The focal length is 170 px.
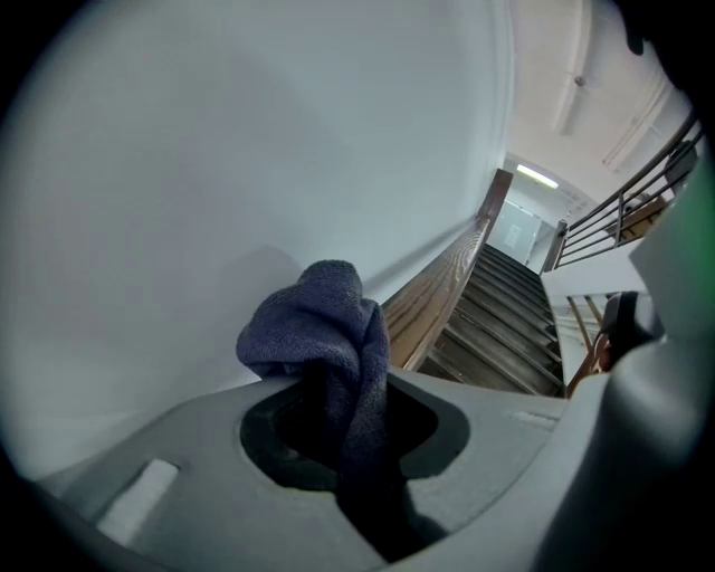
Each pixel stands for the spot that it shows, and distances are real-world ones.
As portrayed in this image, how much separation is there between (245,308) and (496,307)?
6.053 feet

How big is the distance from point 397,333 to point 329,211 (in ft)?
0.399

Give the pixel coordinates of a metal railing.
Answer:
(627, 206)

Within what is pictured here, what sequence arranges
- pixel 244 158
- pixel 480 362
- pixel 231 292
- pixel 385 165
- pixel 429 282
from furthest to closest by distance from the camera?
pixel 480 362 → pixel 429 282 → pixel 385 165 → pixel 231 292 → pixel 244 158

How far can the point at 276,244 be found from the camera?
96 millimetres

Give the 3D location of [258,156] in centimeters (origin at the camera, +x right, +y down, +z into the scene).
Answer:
(-4.6, -6.1, 6.1)

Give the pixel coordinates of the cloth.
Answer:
(322,329)

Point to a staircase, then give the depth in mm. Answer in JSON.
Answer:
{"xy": [505, 322], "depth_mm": 1192}

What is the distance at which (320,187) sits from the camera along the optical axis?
96mm

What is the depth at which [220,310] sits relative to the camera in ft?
0.284

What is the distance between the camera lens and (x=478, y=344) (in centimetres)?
101.8

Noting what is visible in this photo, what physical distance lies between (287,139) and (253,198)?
0.114 feet

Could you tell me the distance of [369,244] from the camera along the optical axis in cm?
17.5

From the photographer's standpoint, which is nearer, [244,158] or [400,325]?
[244,158]

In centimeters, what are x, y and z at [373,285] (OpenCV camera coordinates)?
(2.3, 0.1, 23.5)

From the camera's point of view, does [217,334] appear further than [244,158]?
Yes

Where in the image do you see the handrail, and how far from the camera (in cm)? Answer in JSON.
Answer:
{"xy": [438, 299], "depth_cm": 19.5}

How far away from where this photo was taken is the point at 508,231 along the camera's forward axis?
11.658 ft

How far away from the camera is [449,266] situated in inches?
10.39

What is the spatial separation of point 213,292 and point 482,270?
227.0 centimetres

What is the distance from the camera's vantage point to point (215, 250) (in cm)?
6.9
